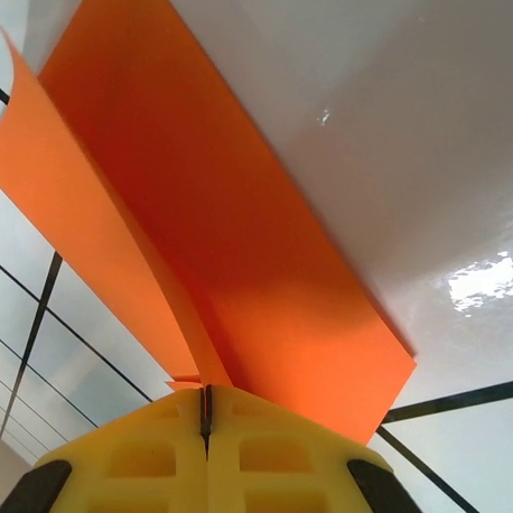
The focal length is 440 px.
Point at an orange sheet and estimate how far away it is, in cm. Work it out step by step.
Pixel: (160, 194)
Endpoints: (51, 56), (377, 423)
Apparent span = √((377 − 51)² + (423 − 56)²) = 491 px
True span ≈ 11.6 cm
Depth = focal length × true span / apparent span = 440 × 11.6 / 491 = 10.4 cm
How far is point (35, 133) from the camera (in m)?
0.117
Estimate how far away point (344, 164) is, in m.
0.076
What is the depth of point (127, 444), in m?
0.070
